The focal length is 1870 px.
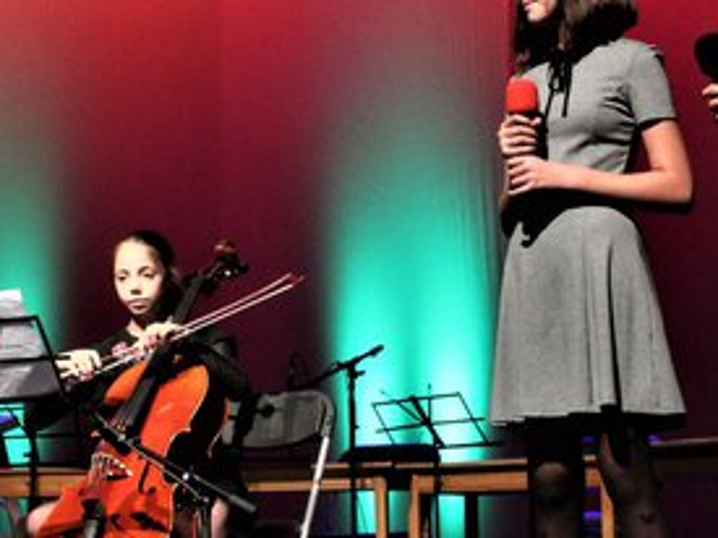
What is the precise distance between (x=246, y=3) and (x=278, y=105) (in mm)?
510

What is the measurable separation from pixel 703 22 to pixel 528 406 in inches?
236

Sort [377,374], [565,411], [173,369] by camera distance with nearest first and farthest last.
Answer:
[565,411], [173,369], [377,374]

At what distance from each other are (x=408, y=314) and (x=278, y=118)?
1115mm

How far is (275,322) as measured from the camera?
29.0 feet

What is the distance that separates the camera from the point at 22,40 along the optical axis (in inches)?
346

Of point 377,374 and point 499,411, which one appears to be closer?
point 499,411

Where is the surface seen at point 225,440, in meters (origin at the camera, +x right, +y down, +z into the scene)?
(-0.33, 0.43, 4.69)

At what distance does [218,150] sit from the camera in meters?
8.86

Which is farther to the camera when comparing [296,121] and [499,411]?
[296,121]

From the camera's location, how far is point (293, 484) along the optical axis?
6.03 meters

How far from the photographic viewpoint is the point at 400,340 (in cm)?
881

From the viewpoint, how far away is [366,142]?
29.3 ft

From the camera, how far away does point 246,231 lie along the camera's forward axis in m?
8.83

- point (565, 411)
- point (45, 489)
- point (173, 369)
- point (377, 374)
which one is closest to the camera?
point (565, 411)

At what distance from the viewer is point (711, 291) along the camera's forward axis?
29.5ft

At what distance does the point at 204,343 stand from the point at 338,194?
4.61m

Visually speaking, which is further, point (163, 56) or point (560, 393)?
point (163, 56)

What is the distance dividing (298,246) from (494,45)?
133 cm

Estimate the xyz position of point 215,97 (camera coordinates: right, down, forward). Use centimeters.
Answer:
(-68, -81, 889)

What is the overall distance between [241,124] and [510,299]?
553 cm

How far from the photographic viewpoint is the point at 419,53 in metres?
8.96

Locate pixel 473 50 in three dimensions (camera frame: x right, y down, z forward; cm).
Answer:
(54, -103, 895)
